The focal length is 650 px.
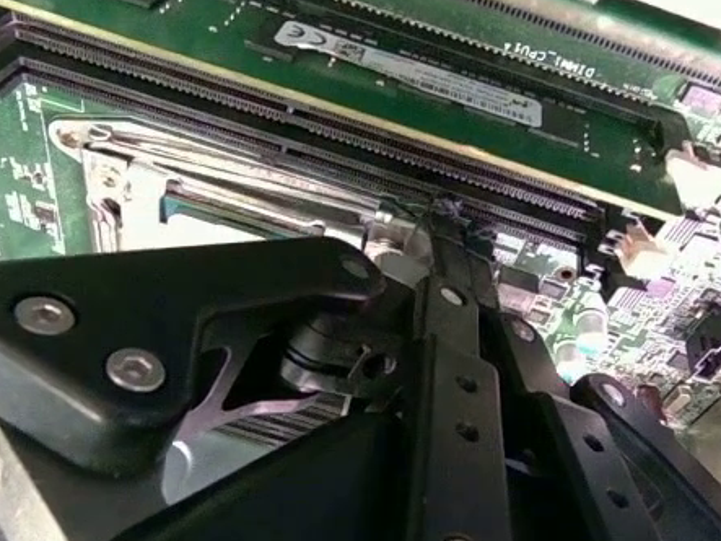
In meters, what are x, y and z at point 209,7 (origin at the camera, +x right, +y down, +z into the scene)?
(-0.026, -0.046, 0.115)

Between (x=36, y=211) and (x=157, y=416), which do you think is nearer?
(x=157, y=416)

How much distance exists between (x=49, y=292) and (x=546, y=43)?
0.095 meters

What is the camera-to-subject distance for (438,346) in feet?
0.313

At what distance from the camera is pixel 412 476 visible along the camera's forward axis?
7.0 centimetres

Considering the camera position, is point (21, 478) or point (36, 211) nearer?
point (21, 478)

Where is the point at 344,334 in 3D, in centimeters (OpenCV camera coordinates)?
(-0.3, 1.1, 10.6)

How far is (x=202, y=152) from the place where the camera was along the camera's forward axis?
153mm

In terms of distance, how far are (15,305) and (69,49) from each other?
92 mm

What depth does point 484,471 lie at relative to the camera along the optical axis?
74 mm

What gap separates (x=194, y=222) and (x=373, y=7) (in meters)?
0.069

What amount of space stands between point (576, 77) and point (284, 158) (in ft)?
0.214

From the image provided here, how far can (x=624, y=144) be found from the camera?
0.115 m

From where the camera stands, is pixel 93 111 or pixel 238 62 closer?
pixel 238 62

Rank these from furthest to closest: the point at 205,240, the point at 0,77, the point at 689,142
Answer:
the point at 205,240
the point at 0,77
the point at 689,142

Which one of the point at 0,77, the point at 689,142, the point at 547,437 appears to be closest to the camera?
the point at 547,437

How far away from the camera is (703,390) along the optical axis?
0.174 meters

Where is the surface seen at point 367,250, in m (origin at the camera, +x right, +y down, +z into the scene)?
(0.002, -0.005, 0.159)

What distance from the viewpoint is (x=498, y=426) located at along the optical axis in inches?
3.31

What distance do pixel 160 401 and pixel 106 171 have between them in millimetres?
103

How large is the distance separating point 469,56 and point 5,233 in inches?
5.70

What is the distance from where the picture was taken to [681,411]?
0.182 metres

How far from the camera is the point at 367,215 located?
15.6 centimetres
